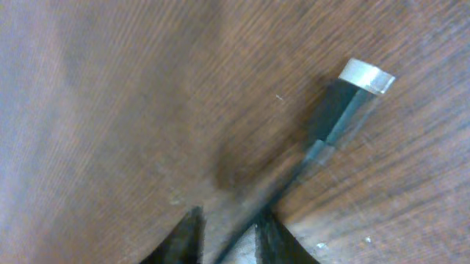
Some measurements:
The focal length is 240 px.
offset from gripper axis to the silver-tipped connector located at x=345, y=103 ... right by 38 millimeters, up by 47 millimeters
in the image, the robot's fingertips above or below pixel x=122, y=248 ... above
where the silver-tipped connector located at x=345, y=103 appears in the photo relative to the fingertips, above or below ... above
